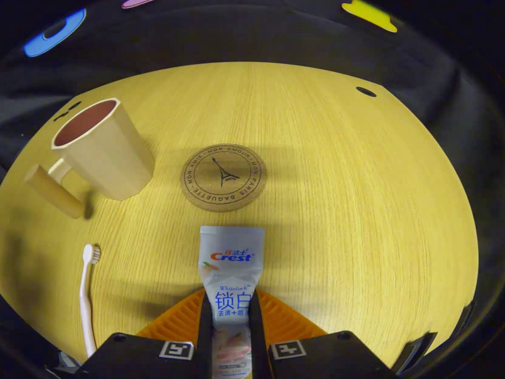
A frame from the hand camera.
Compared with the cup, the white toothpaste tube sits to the right in the photo.
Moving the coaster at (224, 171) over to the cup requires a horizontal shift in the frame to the left.
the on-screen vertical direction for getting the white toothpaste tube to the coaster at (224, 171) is up
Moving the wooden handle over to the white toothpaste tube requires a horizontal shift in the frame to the right.
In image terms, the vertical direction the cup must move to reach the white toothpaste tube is down.
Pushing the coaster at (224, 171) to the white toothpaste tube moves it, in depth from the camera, closer
